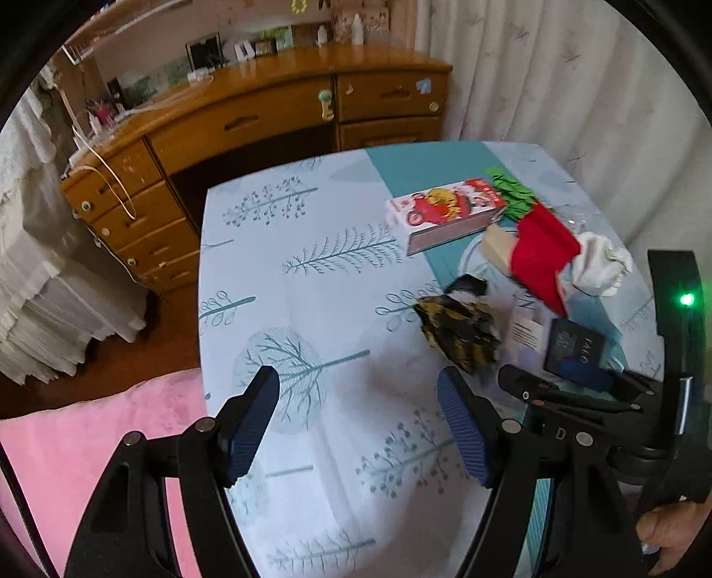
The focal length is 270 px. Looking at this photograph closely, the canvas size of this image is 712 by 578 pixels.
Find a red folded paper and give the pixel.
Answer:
(541,258)

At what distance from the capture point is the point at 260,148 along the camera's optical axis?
24.48 inches

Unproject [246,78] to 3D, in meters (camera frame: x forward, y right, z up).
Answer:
(0.484, -0.277, 0.565)

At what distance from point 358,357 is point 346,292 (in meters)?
0.066

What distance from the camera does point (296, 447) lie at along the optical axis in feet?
0.654

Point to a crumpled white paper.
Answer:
(601,267)

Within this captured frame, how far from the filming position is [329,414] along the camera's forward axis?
21.3cm

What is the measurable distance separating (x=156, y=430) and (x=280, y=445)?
266 millimetres

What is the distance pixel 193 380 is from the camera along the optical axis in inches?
14.29

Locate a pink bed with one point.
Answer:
[89,427]

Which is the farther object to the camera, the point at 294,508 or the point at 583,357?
the point at 583,357

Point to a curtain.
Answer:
[556, 76]

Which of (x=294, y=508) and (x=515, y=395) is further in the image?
(x=294, y=508)

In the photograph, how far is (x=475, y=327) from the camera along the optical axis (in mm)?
193

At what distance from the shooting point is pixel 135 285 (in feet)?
2.782

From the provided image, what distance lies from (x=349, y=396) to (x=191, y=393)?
0.899ft

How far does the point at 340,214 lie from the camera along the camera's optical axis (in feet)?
1.030

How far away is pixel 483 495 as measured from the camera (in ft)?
0.568

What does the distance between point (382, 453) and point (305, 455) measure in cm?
6.2

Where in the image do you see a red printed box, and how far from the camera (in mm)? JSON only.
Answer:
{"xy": [445, 214], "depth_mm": 259}

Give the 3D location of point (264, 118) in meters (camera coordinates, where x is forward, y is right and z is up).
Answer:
(0.547, -0.227, 0.453)

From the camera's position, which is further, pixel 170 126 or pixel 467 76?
pixel 467 76

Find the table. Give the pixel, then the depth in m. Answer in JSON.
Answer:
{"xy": [289, 276], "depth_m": 0.275}
